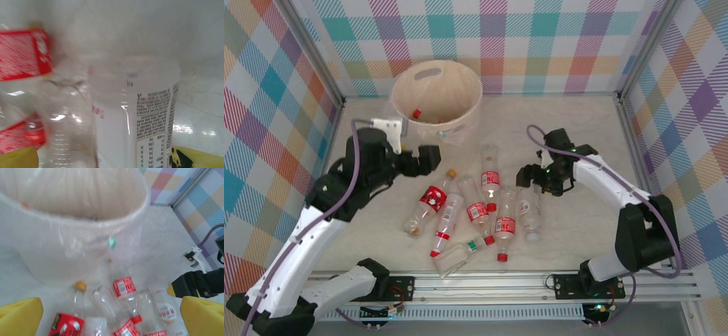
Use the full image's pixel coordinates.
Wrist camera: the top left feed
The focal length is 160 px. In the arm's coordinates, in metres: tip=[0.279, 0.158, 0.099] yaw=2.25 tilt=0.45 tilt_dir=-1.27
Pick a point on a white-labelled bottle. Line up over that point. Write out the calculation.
White-labelled bottle: at (150, 131)
Spot straight below the gripper: (115, 137)
Gap right in the picture ≈ 0.023 m
Gap up in the picture ≈ 0.005 m
Picture right, in the arm's axes = (cos(yaw), sin(yaw)) = (cos(2.25), sin(2.25)) = (-0.628, 0.778)
Picture up, in the arm's axes = (-sin(yaw), cos(yaw)) = (-0.778, -0.628)
Move = gap right * picture right + gap up * picture up = 0.023 * (-0.628, 0.778) + 0.005 * (-0.778, -0.628) = (-0.018, 0.015) m
Target = tip + move = (0.279, 0.158) + (-0.018, 0.015) = (0.261, 0.173) m
Distance to move = sqrt((-0.018)^2 + 0.015^2) = 0.023 m
Lined up already (within 0.02 m)? 0.023 >= 0.02, so no
